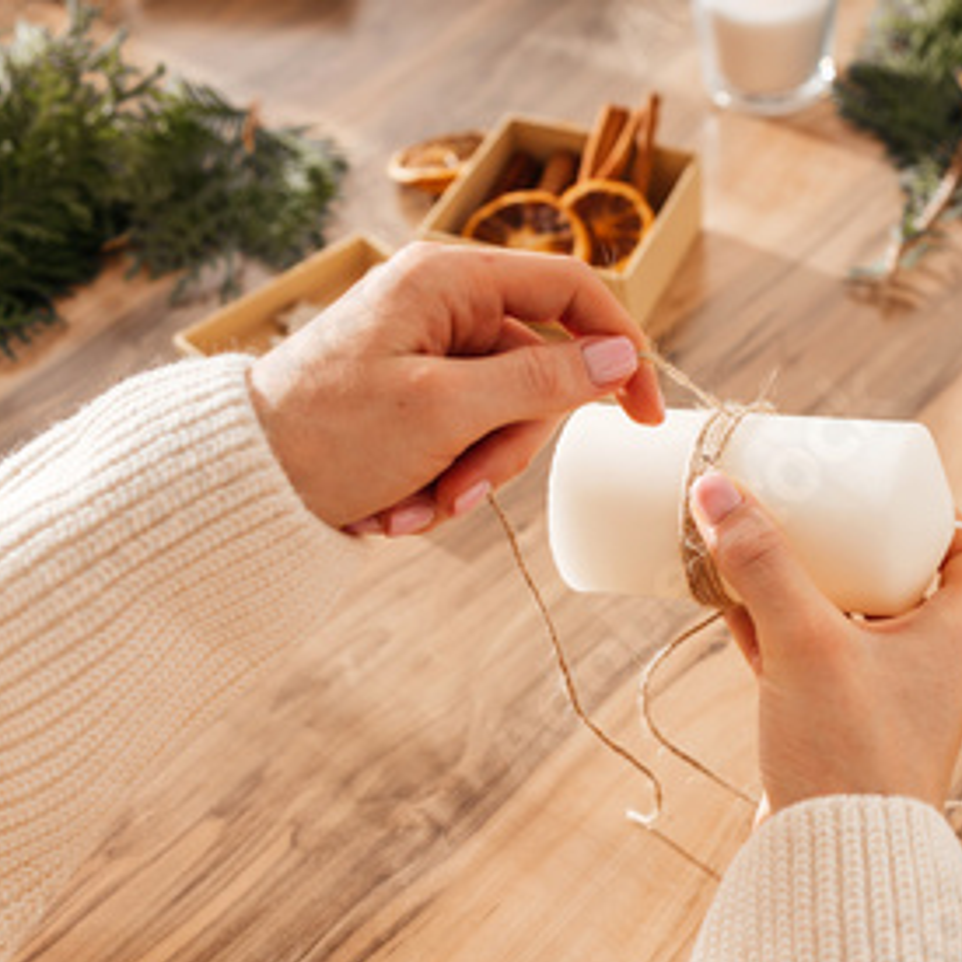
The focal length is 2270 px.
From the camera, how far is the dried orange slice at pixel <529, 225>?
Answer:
0.940m.
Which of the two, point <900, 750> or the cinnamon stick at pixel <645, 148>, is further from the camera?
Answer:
The cinnamon stick at pixel <645, 148>.
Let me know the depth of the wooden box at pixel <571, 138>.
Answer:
0.969m.
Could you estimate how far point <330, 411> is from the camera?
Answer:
0.707m.
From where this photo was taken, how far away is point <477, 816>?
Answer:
0.789m.
